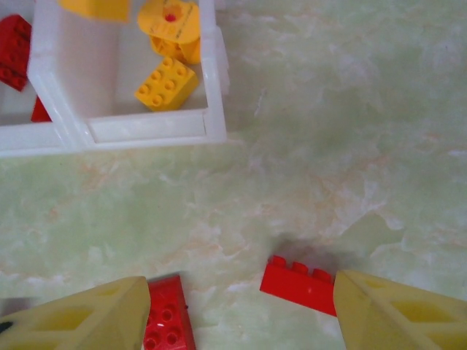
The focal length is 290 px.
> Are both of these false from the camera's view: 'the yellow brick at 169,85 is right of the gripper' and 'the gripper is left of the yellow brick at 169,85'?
yes
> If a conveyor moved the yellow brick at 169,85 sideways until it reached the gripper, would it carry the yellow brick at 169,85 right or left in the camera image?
right
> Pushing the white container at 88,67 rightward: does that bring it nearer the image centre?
yes
